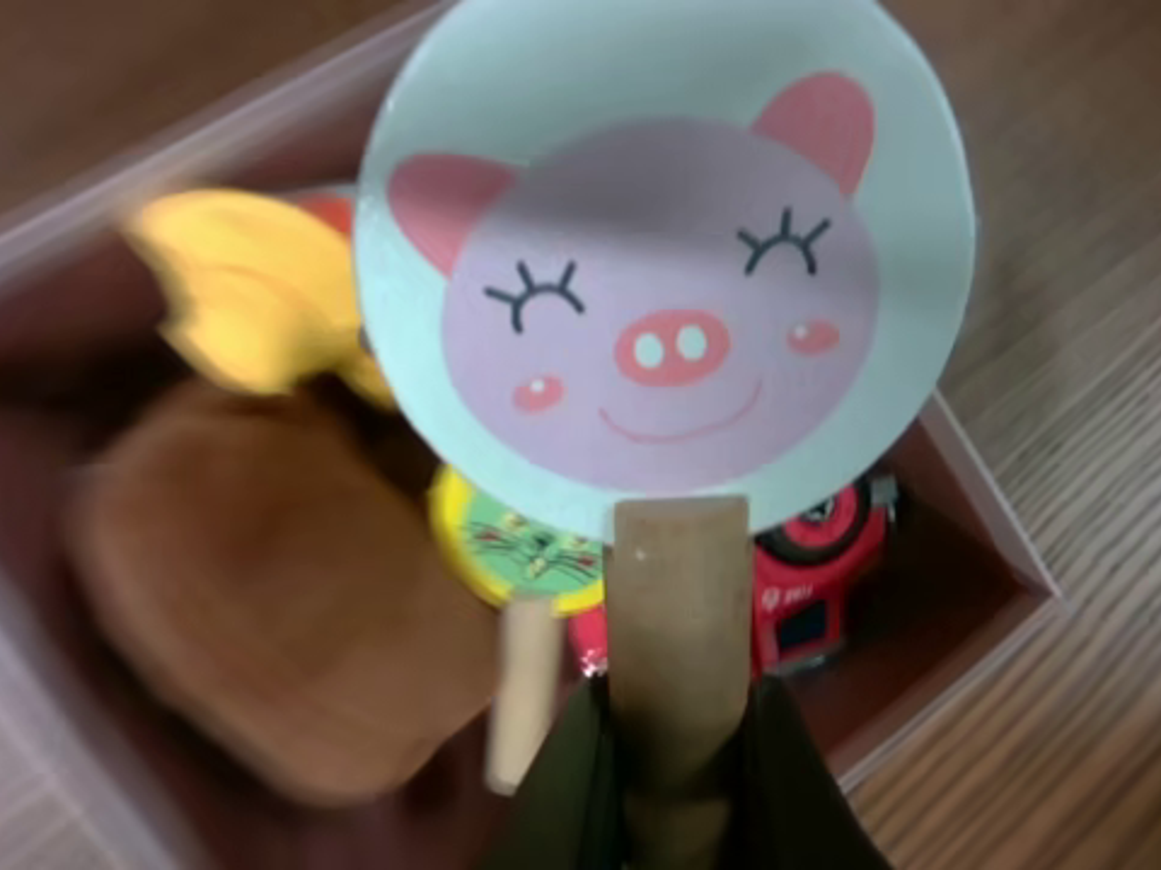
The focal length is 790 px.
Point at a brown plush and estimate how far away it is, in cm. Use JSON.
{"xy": [289, 617], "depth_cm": 16.6}
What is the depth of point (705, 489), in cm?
7.7
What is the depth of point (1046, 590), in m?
0.183
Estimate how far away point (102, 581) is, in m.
0.160
